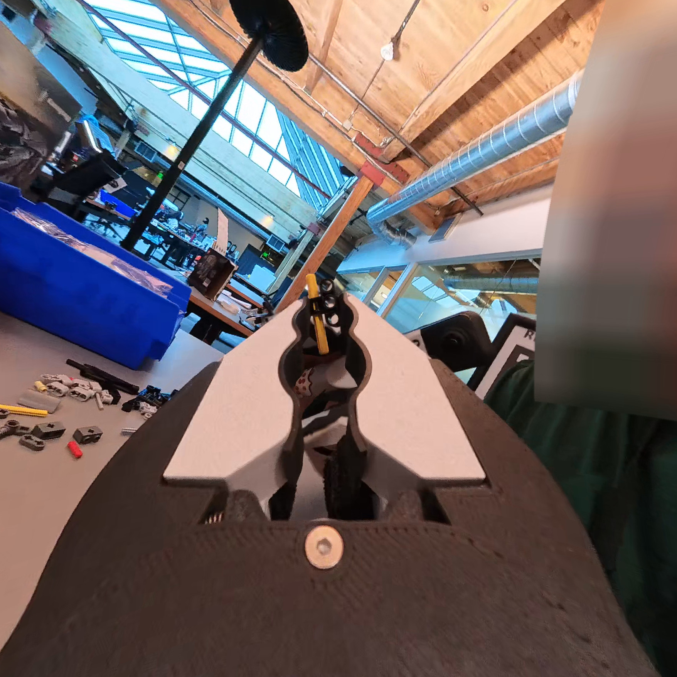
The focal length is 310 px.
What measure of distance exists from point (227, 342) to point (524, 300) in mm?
3800

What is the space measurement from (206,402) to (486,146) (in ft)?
9.378

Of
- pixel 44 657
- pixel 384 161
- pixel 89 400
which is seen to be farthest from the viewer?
pixel 384 161

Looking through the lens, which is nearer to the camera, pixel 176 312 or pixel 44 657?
pixel 44 657

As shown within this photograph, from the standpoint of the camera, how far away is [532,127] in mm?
1935

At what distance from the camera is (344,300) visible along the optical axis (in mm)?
130

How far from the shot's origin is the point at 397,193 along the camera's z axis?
3783 mm

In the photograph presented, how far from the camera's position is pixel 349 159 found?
4140 millimetres

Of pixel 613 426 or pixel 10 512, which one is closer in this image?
pixel 10 512

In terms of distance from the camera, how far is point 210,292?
1.816 metres

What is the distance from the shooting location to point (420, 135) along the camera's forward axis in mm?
3756

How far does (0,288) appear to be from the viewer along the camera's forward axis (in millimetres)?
315

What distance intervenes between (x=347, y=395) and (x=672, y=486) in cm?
26.9

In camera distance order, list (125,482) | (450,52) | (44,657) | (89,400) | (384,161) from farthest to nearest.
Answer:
1. (384,161)
2. (450,52)
3. (89,400)
4. (125,482)
5. (44,657)

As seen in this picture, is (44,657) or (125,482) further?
(125,482)

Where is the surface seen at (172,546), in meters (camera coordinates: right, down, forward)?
(-0.026, 0.033, 0.049)

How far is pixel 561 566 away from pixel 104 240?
25.29 inches

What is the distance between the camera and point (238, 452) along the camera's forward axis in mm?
67

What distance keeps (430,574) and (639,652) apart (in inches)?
1.11

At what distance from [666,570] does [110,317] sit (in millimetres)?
554

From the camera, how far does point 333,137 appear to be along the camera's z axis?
4.046 meters

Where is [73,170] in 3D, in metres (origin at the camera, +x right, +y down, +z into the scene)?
(-1.549, -0.982, 1.721)

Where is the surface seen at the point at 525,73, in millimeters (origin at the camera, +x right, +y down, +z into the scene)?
(1503, -2155, 2537)
